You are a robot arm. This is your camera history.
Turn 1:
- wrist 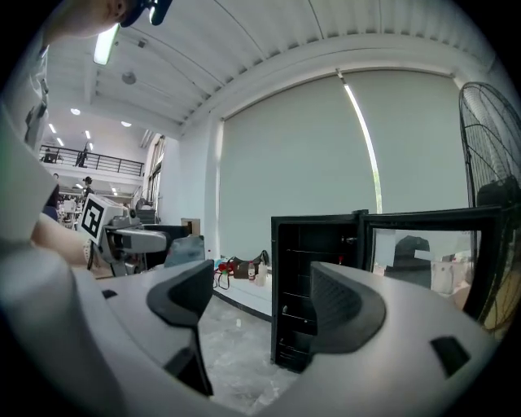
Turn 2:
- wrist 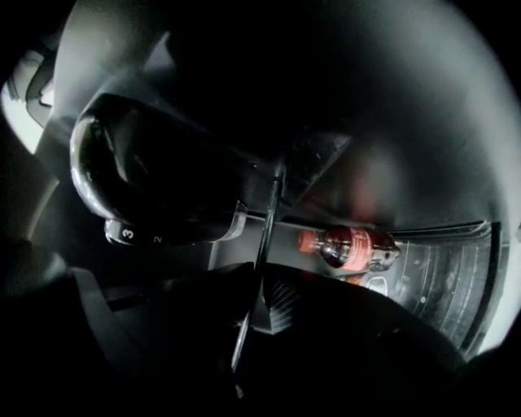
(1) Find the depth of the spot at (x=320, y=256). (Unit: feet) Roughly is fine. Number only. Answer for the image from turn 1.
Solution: 2
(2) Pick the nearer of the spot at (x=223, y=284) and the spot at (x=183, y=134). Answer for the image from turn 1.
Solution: spot at (x=223, y=284)
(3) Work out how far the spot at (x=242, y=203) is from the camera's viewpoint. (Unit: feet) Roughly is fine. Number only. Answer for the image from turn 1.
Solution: 5
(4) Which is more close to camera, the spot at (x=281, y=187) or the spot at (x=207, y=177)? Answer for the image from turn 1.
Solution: spot at (x=281, y=187)
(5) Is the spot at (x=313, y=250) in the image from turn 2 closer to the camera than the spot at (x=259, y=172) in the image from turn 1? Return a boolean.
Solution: True
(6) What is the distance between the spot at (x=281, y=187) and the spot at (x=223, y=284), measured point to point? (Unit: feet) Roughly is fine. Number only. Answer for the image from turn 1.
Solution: 4
